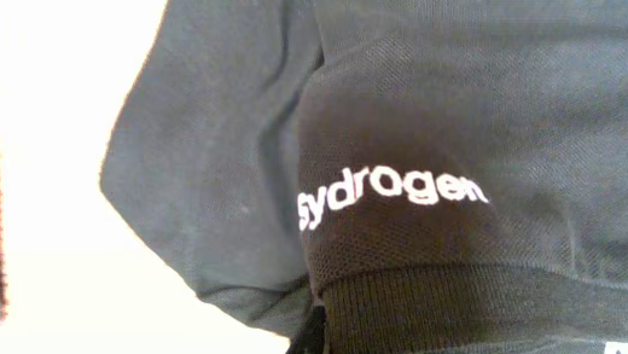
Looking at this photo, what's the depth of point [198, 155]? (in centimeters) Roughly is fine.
Estimated at 17 centimetres.

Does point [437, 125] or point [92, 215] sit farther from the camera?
That would be point [92, 215].

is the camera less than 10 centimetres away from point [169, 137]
no

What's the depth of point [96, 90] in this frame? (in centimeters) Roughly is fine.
Approximately 20 centimetres.

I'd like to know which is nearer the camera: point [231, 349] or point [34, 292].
Point [231, 349] is nearer.

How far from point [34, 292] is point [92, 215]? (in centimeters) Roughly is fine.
Around 6 centimetres, point to point.

